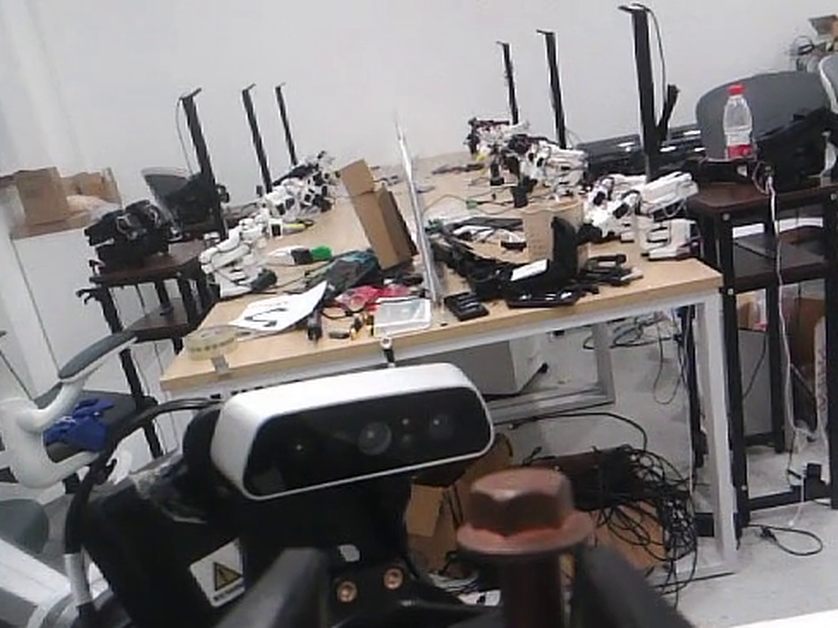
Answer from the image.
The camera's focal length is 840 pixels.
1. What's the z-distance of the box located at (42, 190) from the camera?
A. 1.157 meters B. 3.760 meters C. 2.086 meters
B
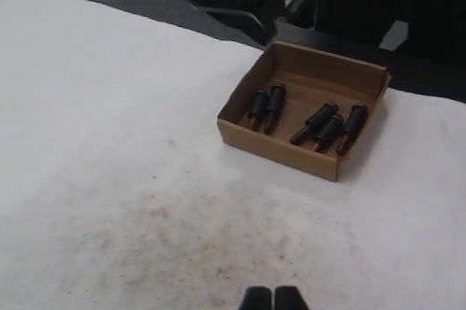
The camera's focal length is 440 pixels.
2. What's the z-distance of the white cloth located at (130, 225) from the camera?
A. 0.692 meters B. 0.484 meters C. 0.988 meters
B
